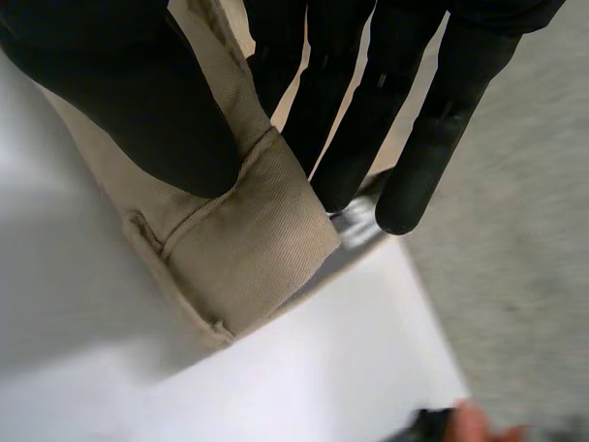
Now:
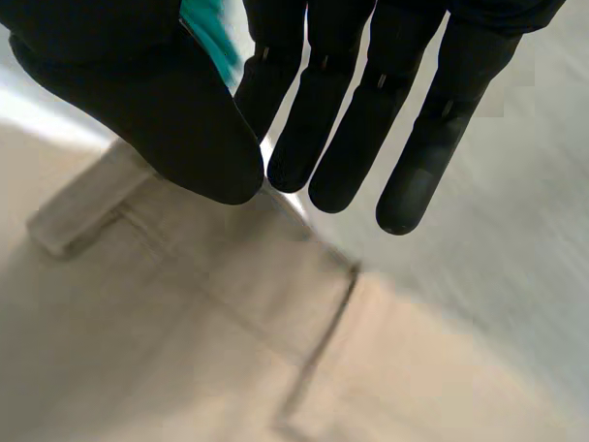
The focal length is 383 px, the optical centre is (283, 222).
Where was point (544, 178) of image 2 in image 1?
out of view
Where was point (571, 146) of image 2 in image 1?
out of view
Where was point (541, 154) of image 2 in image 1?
out of view
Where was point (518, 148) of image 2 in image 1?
out of view
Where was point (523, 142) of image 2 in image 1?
out of view
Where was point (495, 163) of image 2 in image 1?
out of view
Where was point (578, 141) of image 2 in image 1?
out of view
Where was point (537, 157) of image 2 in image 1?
out of view
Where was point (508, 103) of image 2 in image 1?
out of view
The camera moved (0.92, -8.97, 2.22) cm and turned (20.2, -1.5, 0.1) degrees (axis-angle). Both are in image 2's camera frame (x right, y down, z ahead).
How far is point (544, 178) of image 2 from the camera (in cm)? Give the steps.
In image 1: out of view, so can't triangulate
Depth ≈ 56.3 cm
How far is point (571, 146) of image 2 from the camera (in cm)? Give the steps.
In image 1: out of view, so can't triangulate
Depth ≈ 55.5 cm
